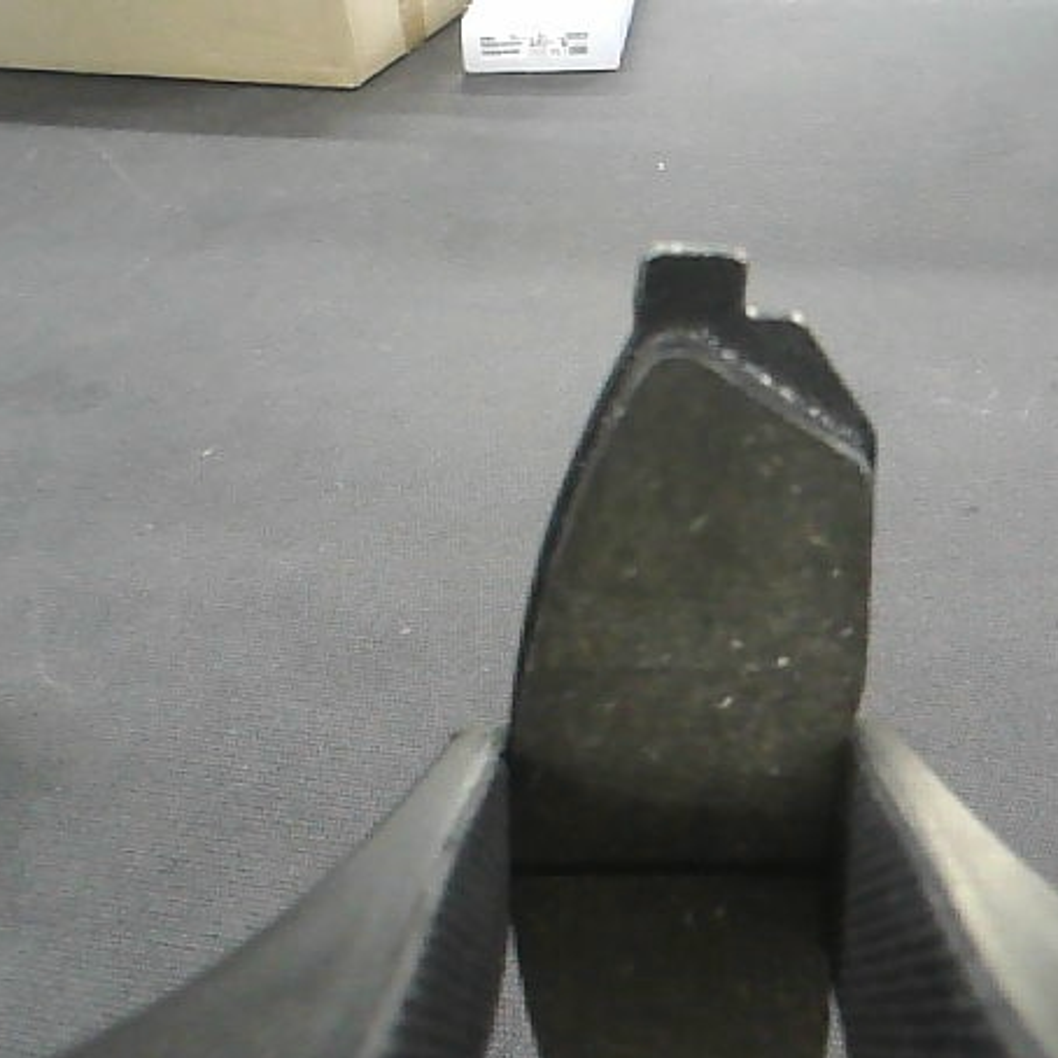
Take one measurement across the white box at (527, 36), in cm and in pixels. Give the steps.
Physical size ≈ 14.4 cm
Endpoints: (462, 36), (625, 36)
Apparent size = 625 - 462 = 163 px
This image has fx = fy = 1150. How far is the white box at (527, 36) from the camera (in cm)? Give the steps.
Depth = focal length · physical size / apparent size = 1150 · 14.4 / 163 = 101.6 cm
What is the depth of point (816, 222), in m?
0.772
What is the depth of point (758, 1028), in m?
0.126
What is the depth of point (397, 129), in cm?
93.6
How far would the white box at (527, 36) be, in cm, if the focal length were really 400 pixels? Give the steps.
Depth = focal length · physical size / apparent size = 400 · 14.4 / 163 = 35.3 cm
